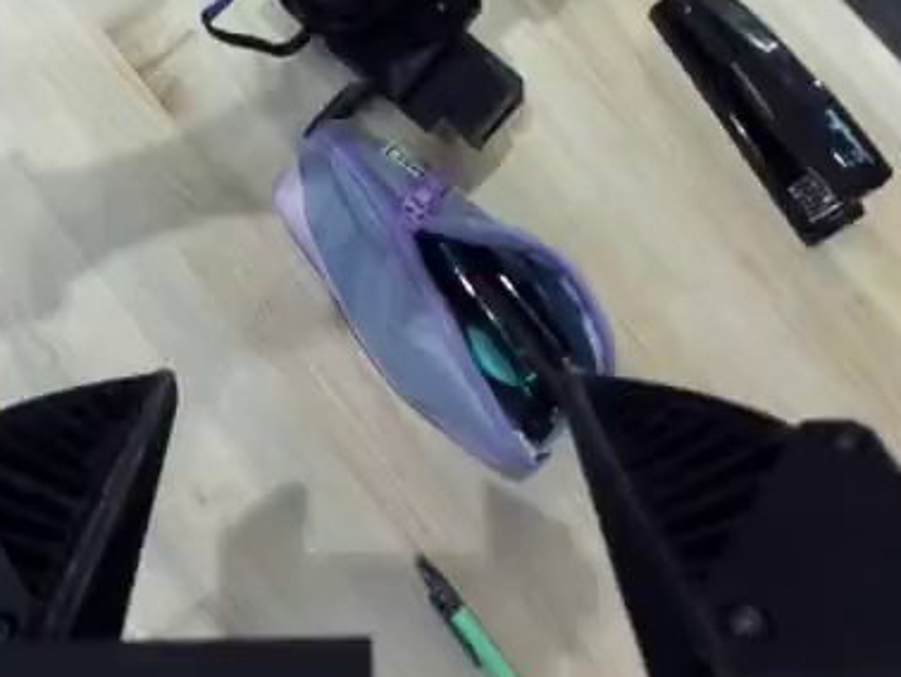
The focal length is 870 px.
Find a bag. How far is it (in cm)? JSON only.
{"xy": [373, 208], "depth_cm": 43.8}
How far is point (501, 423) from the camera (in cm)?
42.4
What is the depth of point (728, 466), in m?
0.14
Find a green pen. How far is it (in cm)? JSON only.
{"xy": [446, 601], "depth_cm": 48.0}
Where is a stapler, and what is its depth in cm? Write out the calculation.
Location: (811, 153)
Edge pixels: (727, 133), (808, 74)
Size in the image = sqrt((808 - 727)^2 + (133 - 74)^2) = 100 px
True size: about 6.0 cm
Distance = focal length * true size / size in the image = 870 * 6.0 / 100 = 52.2 cm
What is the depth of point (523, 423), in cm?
47.9
